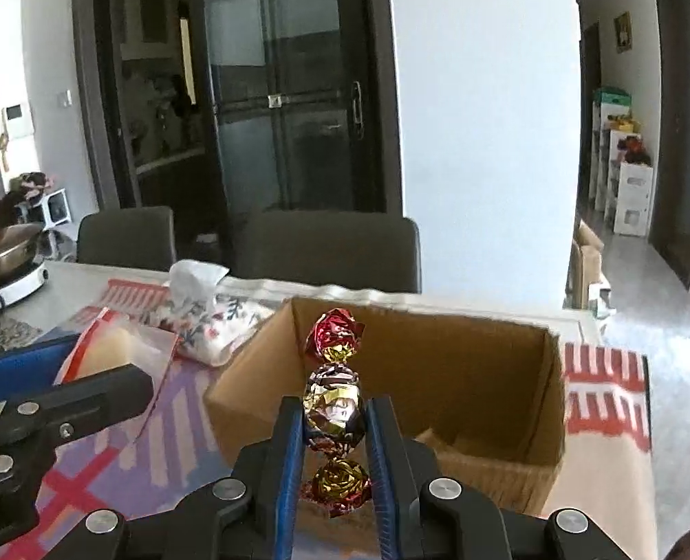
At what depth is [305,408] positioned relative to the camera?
0.363 feet

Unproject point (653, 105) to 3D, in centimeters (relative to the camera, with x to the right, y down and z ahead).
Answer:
(250.4, -143.7, 255.5)

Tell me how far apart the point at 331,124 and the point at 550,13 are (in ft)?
2.877

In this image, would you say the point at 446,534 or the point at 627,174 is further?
the point at 627,174

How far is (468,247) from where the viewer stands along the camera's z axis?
4.670 ft

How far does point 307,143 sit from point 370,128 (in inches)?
10.55

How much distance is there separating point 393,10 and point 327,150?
593 mm

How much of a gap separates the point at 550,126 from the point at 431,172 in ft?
1.403

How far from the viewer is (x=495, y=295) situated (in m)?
1.465

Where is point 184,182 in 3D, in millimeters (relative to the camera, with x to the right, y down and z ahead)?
(-1017, -629, 2524)

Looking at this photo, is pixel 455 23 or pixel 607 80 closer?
pixel 455 23

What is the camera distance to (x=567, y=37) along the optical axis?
1019 millimetres

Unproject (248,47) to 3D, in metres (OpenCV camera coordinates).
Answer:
(-0.373, -0.921, 1.466)

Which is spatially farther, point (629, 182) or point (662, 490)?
point (629, 182)

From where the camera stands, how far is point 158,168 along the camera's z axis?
2280mm

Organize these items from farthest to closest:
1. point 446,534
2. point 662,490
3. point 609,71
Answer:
point 609,71 > point 662,490 > point 446,534

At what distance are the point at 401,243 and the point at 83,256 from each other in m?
0.896

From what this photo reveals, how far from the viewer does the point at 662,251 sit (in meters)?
2.577

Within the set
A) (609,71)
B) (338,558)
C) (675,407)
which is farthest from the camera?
(609,71)

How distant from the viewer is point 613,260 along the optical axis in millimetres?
2509

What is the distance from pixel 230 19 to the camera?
1428mm

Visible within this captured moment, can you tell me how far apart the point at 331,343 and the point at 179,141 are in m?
3.435

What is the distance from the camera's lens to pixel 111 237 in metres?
1.025
